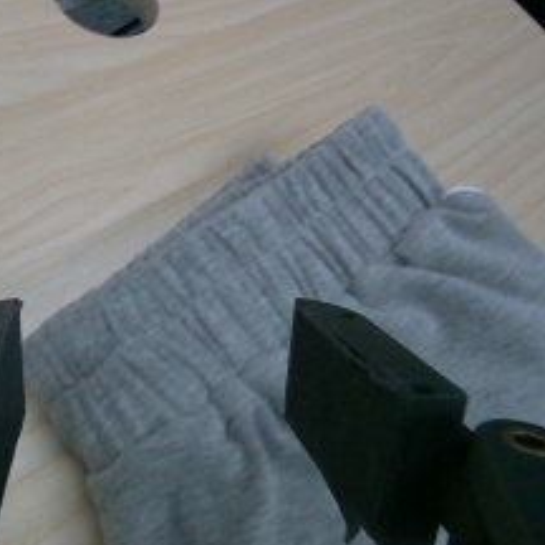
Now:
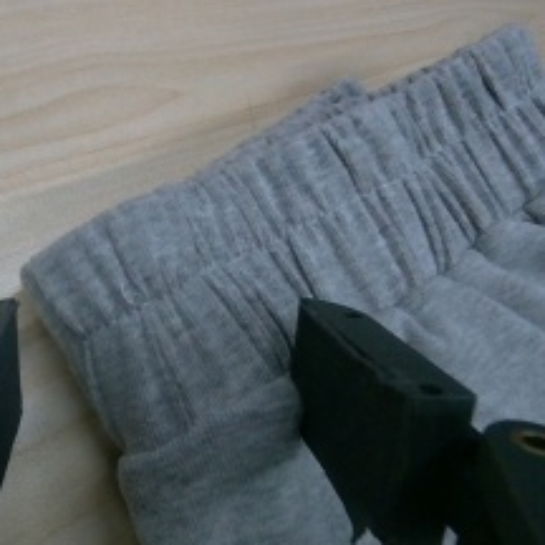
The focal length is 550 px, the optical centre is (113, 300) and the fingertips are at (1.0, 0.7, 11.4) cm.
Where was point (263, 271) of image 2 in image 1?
[175, 333]
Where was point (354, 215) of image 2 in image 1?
[240, 284]
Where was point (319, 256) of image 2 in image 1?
[218, 316]
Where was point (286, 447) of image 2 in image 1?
[225, 461]
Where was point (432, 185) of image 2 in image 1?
[308, 248]
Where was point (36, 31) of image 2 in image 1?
[17, 161]
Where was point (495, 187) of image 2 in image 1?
[365, 239]
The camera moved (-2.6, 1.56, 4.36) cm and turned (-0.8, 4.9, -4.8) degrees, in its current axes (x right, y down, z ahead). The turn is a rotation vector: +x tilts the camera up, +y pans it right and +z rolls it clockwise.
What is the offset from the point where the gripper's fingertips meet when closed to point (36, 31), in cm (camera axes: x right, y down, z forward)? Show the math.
Match in image 1: (17, 161)
Lens distortion: small
Without the rotation = (17, 161) rotated by (0.8, -4.9, 4.8) degrees = (-20, 140)
Parallax in y = 140 - 31 = 109 px
Pixels from centre = 140 - 300 = -160 px
Depth = (focal length * move down - pixels from centre * move ahead) / parallax = (550 * 1.56 - (-160) * 4.36) / 109 = (858 - (-697.6)) / 109 = 1555.6 / 109 = 14.3 cm
Right of the camera = (x - centre x) * depth / focal length = (36 - 113) * 14.3 / 550 = -2.0 cm
Down from the camera = (y - centre y) * depth / focal length = (31 - 300) * 14.3 / 550 = -7.0 cm
Offset = (right, down, depth) - fingertips = (-2.0, -7.0, 14.3) - (1.0, 0.7, 11.4) = (-3.0, -7.7, 2.9) cm
Between the fingers? no
